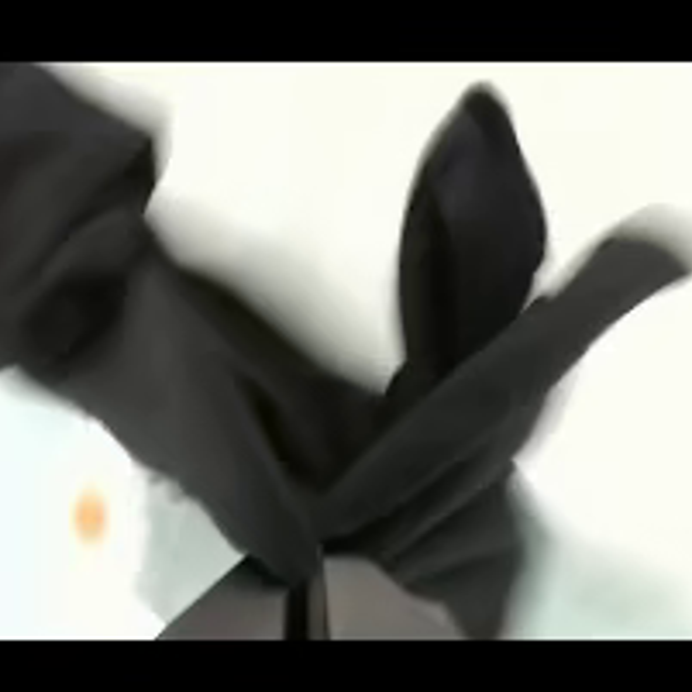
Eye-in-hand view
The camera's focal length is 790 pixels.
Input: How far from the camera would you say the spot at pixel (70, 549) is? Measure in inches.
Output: 21.1
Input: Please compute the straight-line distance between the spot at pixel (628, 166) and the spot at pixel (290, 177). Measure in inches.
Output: 7.0
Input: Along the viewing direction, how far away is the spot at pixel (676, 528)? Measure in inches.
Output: 13.1
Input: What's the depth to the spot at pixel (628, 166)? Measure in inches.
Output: 13.5
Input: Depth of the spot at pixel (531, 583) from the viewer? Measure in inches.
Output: 14.2
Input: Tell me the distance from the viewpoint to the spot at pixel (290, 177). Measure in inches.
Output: 17.3
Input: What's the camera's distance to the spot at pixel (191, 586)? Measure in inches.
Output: 18.7
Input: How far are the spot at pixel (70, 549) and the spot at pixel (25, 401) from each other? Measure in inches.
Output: 4.9
